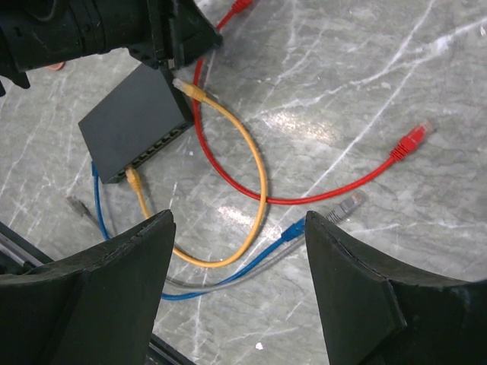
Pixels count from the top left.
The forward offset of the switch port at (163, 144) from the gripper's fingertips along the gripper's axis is 20 cm.
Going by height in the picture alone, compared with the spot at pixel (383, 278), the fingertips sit higher.
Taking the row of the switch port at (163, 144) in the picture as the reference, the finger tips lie below it.
